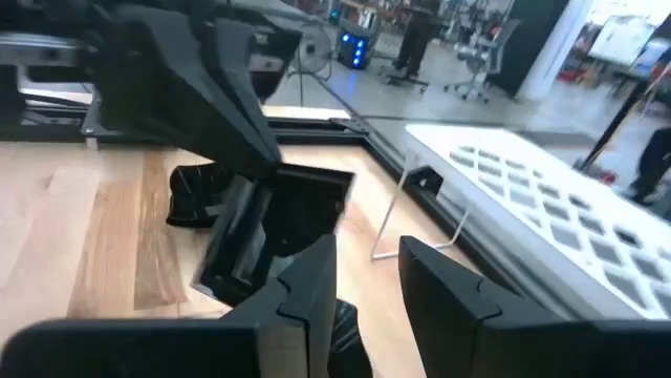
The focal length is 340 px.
* **nearer the camera, point x=347, y=129 or point x=203, y=191:** point x=203, y=191
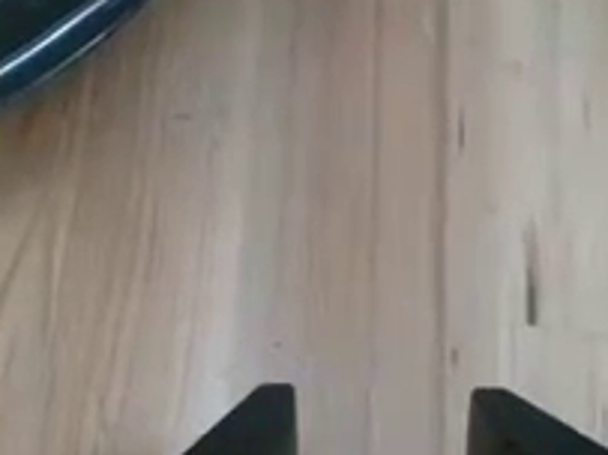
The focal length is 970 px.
* **nearer the camera, point x=423, y=67 or point x=112, y=157:** point x=112, y=157
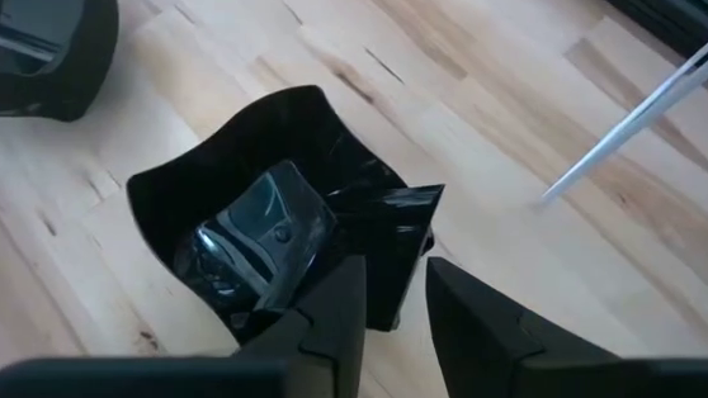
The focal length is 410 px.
* **nearer the camera, point x=651, y=349 or point x=241, y=294:** point x=241, y=294
